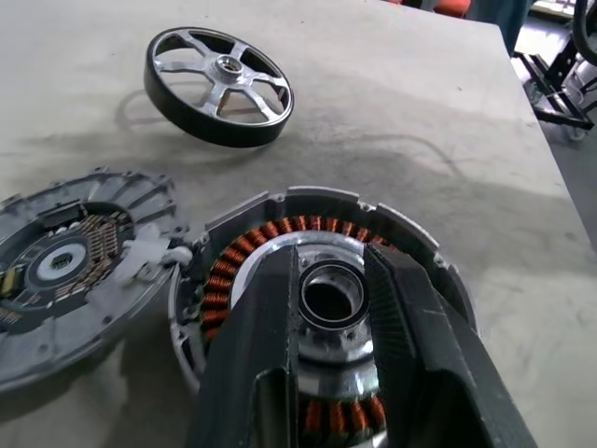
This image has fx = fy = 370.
Do you think the spoked rotor seen at [219, 85] or the lid seen at [76, 271] is closer to the camera?
A) the lid
B) the spoked rotor
A

From this vantage point, how far off is the motor housing seen at [318, 308]?
A) 11.8 centimetres
B) 2.7 centimetres
C) 24.9 centimetres
D) 5.6 centimetres
A

Distance of the spoked rotor seen at [219, 85] relative to the spot at pixel [140, 132]?
A) 9.2 centimetres
B) 5.7 centimetres
C) 14.8 centimetres
B

